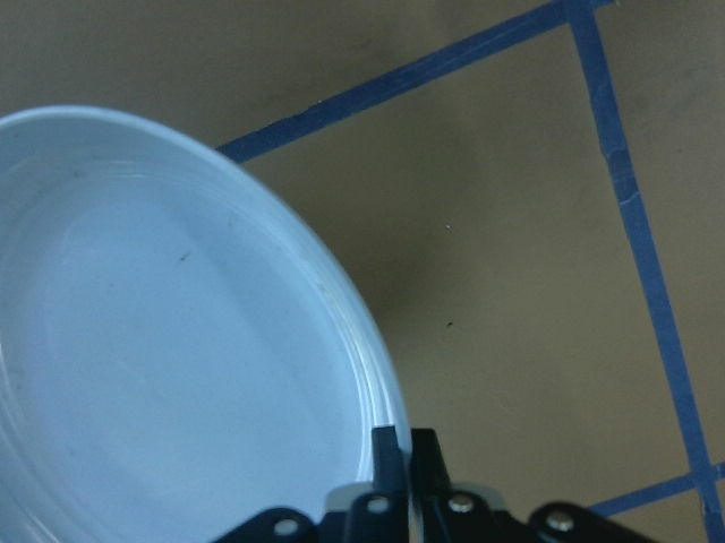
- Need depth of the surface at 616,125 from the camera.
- Maybe 0.221 m.
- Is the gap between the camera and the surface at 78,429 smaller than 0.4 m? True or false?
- True.
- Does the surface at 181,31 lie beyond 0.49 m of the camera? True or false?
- False.
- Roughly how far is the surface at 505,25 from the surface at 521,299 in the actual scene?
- I'd say 0.117 m.
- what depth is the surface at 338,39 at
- 0.214 m or so.
